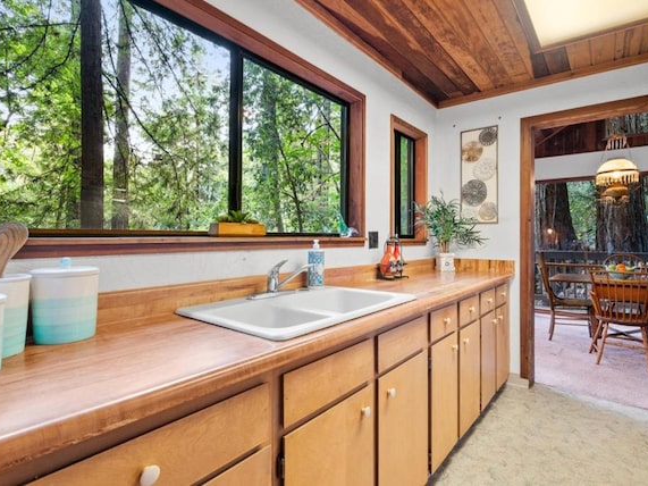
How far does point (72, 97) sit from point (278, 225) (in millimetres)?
961

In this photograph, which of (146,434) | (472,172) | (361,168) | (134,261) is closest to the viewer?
(146,434)

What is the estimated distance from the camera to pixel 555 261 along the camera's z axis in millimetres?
5629

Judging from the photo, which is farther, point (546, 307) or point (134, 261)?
point (546, 307)

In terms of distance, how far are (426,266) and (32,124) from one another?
8.21 ft

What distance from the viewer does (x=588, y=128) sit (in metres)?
5.18

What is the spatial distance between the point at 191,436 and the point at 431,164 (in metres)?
2.82

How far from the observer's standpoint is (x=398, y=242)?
7.39ft

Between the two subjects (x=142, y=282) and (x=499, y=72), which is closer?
(x=142, y=282)

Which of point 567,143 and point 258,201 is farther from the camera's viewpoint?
point 567,143

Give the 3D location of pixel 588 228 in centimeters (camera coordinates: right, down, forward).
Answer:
(439, -24, 582)

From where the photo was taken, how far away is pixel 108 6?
4.17 feet

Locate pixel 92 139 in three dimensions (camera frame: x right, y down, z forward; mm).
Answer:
(-768, -345, 1218)

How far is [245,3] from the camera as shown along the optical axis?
60.4 inches

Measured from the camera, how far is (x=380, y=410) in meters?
1.21

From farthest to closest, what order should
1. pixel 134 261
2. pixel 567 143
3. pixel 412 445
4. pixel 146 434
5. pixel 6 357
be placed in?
1. pixel 567 143
2. pixel 412 445
3. pixel 134 261
4. pixel 6 357
5. pixel 146 434

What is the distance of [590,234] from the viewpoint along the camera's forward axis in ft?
19.0

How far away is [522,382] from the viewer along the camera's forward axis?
2.68m

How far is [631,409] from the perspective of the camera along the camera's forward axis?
234 centimetres

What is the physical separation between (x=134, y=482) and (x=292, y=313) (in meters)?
0.78

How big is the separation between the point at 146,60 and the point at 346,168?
3.96ft

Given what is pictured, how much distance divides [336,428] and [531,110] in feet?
9.04

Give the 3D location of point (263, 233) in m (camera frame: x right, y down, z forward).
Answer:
(-0.26, -0.04, 1.58)
